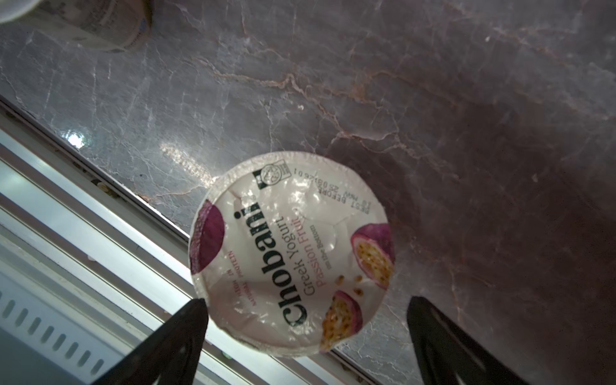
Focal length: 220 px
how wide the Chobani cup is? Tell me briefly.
About 8.2 cm across.

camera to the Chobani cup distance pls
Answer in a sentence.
That's 9.0 cm.

